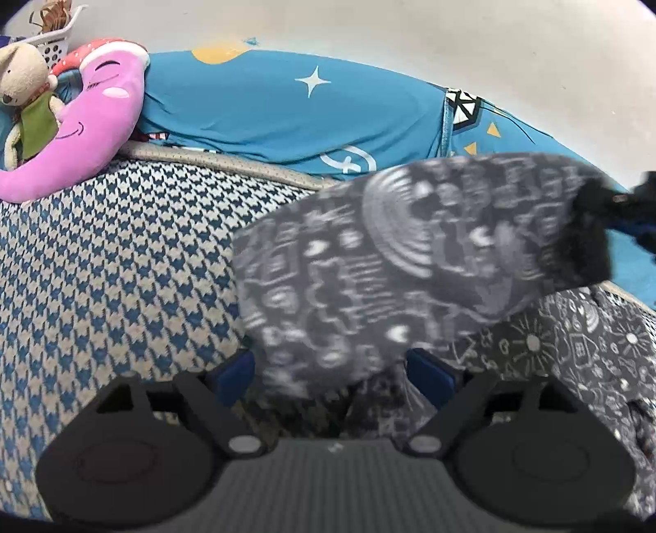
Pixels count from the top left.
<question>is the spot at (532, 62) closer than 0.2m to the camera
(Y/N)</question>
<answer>N</answer>
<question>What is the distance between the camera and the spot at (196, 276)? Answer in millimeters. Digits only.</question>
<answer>240</answer>
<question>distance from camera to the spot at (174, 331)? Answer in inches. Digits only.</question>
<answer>7.9</answer>
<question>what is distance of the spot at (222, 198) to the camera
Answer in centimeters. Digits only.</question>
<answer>32.6</answer>
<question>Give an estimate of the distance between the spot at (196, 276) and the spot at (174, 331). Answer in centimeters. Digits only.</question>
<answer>5.8</answer>
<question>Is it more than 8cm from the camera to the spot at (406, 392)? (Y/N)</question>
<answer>Y</answer>
